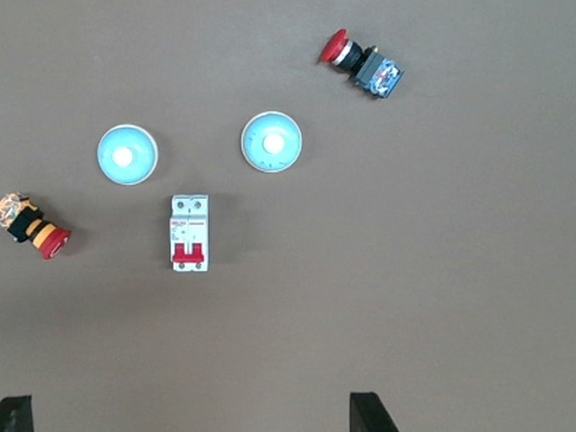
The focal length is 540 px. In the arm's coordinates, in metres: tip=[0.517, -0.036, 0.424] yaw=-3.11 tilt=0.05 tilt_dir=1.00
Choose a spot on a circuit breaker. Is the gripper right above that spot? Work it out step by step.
Circuit breaker: at (188, 206)
Where the gripper would land: (224, 199)
Gap right in the picture ≈ -0.036 m
Gap up in the picture ≈ 0.000 m
Picture right, in the arm's axes = (cos(yaw), sin(yaw)) = (cos(-3.11), sin(-3.11)) = (-1.000, -0.032)
Picture up, in the arm's axes = (-sin(yaw), cos(yaw)) = (0.032, -1.000)
Move = gap right × picture right + gap up × picture up = -0.036 × (-1.000, -0.032) + 0.000 × (0.032, -1.000) = (0.036, 0.001) m
New position = tip + move = (0.517, -0.036) + (0.036, 0.001) = (0.553, -0.035) m
Distance to move = √(0.036² + 0.001²) = 0.036 m
Lined up (within 0.02 m)? 0.036 ≥ 0.02, so no
